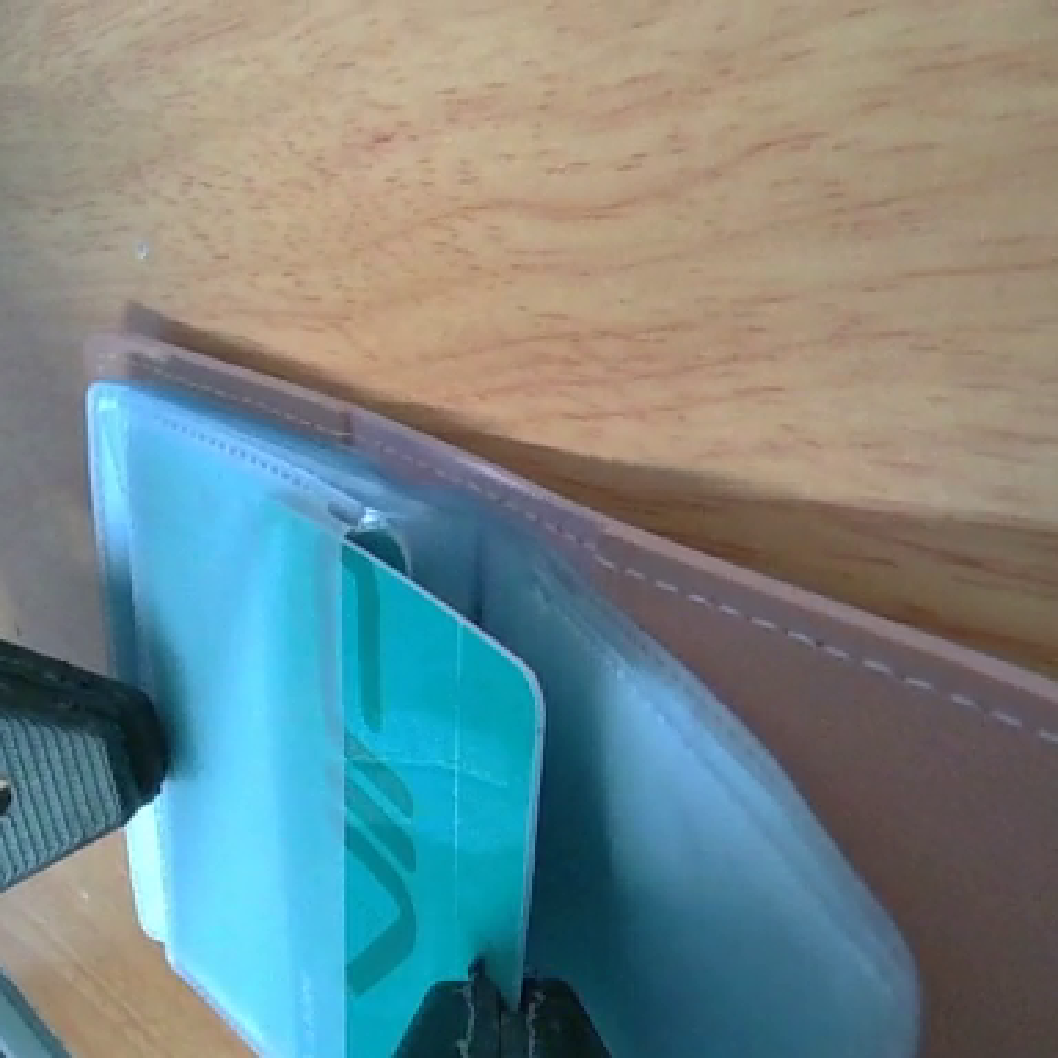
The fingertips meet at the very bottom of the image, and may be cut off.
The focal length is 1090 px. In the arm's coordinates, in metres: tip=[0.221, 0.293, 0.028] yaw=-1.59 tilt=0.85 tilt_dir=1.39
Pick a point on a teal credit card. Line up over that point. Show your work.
Teal credit card: at (442, 709)
Going straight down, the gripper lands at: (600, 979)
Error right in the image: about -0.014 m
Error up in the image: about 0.025 m
Image right, in the arm's axes = (cos(yaw), sin(yaw)) = (cos(-1.59), sin(-1.59)) = (-0.019, -1.000)
Image up, in the arm's axes = (-sin(yaw), cos(yaw)) = (1.000, -0.019)
Move = error right * image right + error up * image up = -0.014 * (-0.019, -1.000) + 0.025 * (1.000, -0.019) = (0.025, 0.014) m
Goal = tip + move = (0.221, 0.293) + (0.025, 0.014) = (0.246, 0.307) m
Distance to move = sqrt(0.025^2 + 0.014^2) = 0.029 m
Lined up before moving (within 0.02 m)? 0.029 >= 0.02, so no
